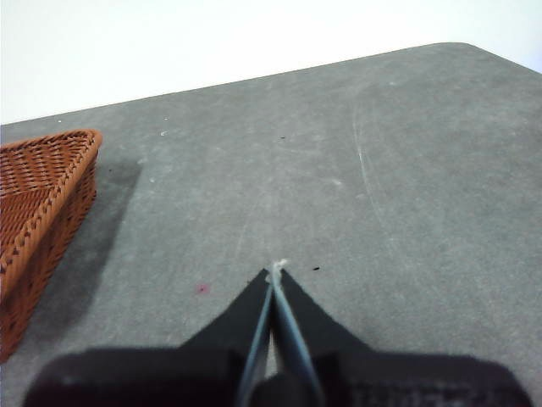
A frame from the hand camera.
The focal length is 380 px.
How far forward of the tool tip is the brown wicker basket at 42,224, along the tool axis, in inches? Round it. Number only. 6
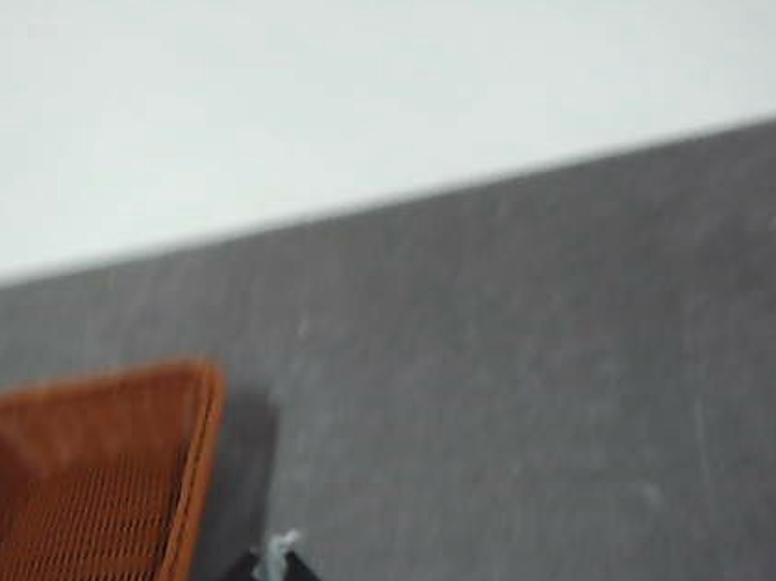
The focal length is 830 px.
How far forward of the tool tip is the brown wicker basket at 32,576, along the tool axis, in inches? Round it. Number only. 13
